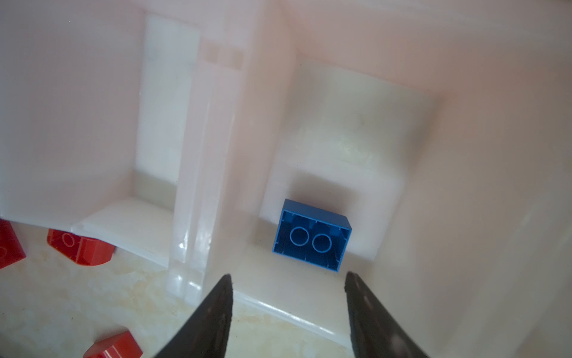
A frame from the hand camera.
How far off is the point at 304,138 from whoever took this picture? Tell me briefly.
It's about 147 mm away.
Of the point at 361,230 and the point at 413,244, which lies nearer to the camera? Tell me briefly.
The point at 413,244 is nearer the lens.
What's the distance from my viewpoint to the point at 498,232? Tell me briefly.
The point at 498,232 sits about 70 mm away.
